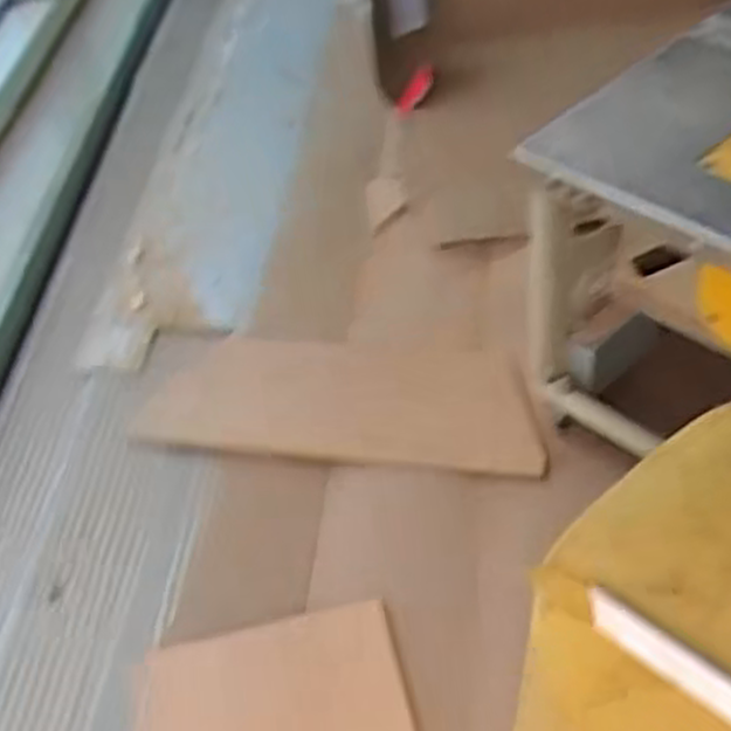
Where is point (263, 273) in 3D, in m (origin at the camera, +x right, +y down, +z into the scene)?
(-0.122, -0.108, 1.160)

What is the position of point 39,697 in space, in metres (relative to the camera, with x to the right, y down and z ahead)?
(-0.256, 0.260, 0.712)

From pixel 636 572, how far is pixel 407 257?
768 millimetres

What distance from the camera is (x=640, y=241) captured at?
76.3cm

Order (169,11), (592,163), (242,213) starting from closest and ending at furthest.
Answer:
(592,163) → (242,213) → (169,11)

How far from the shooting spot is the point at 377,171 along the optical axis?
116.2 cm

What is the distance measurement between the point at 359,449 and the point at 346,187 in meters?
0.409

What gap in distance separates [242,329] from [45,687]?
56.9 centimetres

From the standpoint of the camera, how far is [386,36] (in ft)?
4.213

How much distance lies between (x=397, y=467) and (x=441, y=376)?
4.59 inches

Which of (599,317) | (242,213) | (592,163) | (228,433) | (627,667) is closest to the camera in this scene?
(627,667)

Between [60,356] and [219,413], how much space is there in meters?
0.177

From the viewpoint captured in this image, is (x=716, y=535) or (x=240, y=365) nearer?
(x=716, y=535)

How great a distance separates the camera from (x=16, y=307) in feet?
3.221

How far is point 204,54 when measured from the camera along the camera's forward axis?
1.387 m

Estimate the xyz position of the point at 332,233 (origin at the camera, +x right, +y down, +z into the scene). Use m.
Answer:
(-0.038, -0.153, 1.146)

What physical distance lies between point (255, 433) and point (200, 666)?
0.829 ft

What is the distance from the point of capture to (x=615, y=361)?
2.723 feet

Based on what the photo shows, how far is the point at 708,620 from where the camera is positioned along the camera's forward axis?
427 mm

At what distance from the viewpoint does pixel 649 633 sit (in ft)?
1.385

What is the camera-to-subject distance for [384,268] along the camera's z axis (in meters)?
1.180

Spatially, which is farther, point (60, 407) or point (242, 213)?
point (242, 213)

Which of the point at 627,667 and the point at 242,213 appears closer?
the point at 627,667
